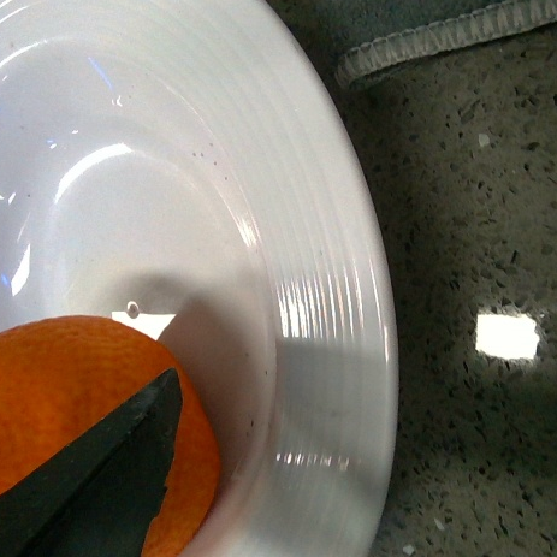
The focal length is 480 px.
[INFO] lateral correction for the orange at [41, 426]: Left.
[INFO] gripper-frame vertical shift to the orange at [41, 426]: Down: 0.9 cm.
